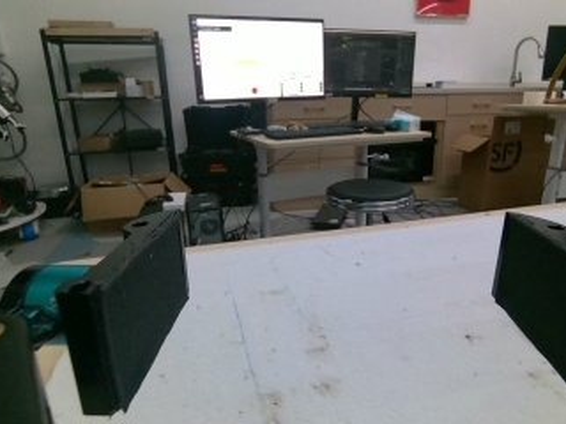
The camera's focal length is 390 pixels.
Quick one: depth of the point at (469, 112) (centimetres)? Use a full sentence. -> The camera is separated from the point at (469, 112) by 283.5 centimetres.
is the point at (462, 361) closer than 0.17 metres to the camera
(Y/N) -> N
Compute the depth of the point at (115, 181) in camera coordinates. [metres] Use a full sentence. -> The distance from the camera to the point at (115, 181) is 2.742 metres.
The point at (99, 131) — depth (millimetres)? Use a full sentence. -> The camera sees the point at (99, 131) at a depth of 3115 millimetres.
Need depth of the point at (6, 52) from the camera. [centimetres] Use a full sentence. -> Relative to the camera, the point at (6, 52) sits at a depth of 283.7 centimetres.
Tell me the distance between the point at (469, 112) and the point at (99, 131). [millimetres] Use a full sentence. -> Between the point at (469, 112) and the point at (99, 131), the distance is 2882 millimetres.
